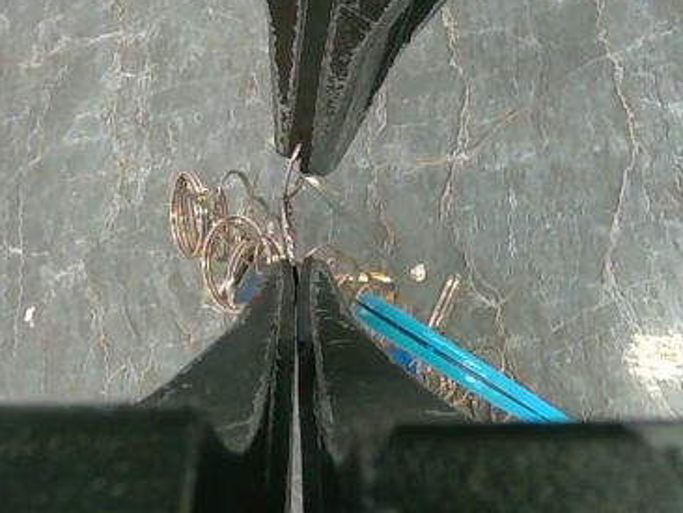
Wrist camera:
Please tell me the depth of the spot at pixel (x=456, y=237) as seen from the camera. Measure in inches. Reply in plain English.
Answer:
That's 12.5 in.
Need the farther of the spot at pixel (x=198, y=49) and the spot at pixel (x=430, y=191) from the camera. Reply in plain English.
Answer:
The spot at pixel (x=198, y=49) lies farther out.
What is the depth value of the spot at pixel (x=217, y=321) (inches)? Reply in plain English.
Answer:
13.4 in.
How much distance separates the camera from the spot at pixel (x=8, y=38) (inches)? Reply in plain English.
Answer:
It's about 17.6 in away.
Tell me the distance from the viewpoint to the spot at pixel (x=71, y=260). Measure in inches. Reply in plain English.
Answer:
14.8 in, roughly.
